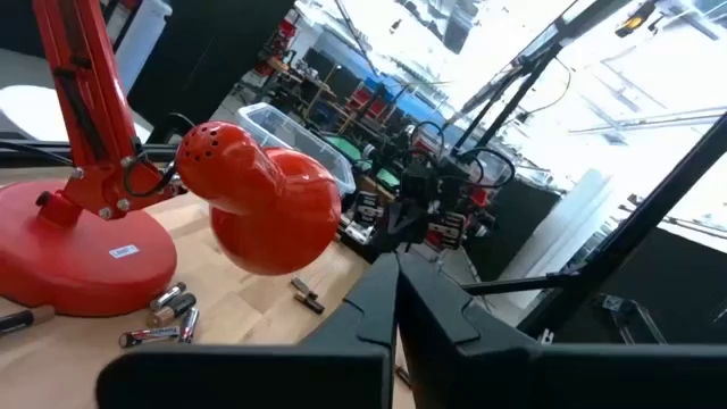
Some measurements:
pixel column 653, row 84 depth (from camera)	12.7 feet
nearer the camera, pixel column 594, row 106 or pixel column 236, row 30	pixel column 236, row 30
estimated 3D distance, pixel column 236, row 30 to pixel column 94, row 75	9.9 feet
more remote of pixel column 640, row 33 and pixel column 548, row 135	pixel column 548, row 135
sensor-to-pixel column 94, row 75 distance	0.9 feet
